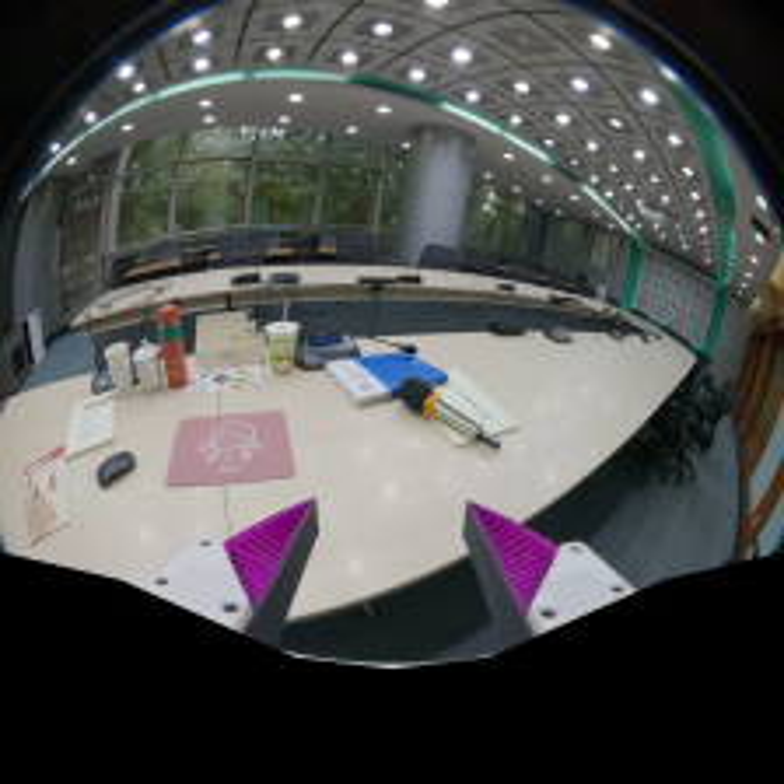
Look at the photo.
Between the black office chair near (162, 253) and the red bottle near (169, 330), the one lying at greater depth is the black office chair.
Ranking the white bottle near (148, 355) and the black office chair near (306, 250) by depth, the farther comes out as the black office chair.
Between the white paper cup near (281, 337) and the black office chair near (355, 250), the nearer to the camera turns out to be the white paper cup.
